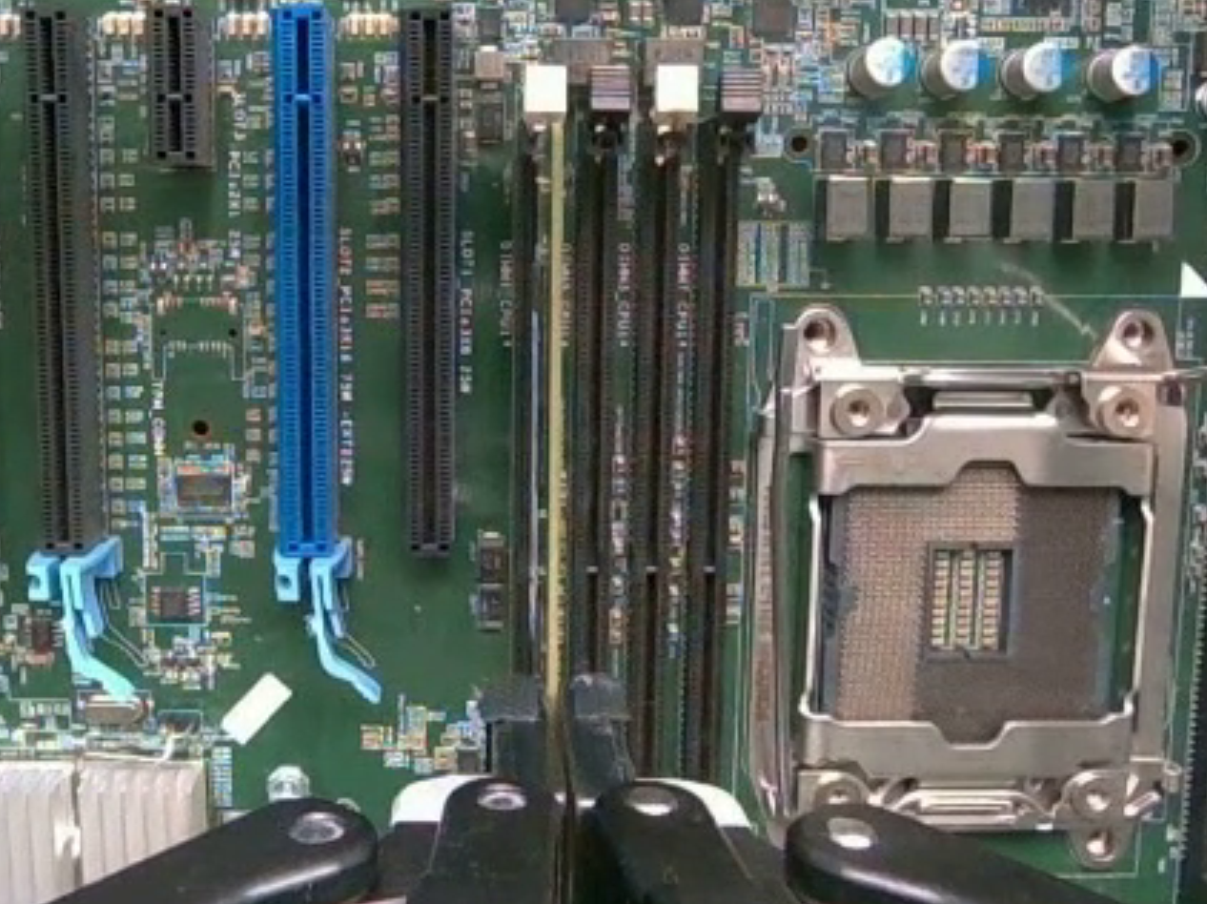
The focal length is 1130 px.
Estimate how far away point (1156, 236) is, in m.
0.193
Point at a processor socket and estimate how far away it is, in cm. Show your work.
Pixel: (968, 533)
Edges: (755, 582), (1175, 590)
Span in pixels = sqrt((1175 - 755)**2 + (590 - 582)**2) = 420 px
Actual span ~ 7.7 cm
Depth = focal length * actual span / span in pixels = 1130 * 7.7 / 420 = 20.7 cm
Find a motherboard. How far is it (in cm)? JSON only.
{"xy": [464, 221], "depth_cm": 19.7}
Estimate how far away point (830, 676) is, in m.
0.203
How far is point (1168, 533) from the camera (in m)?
0.202
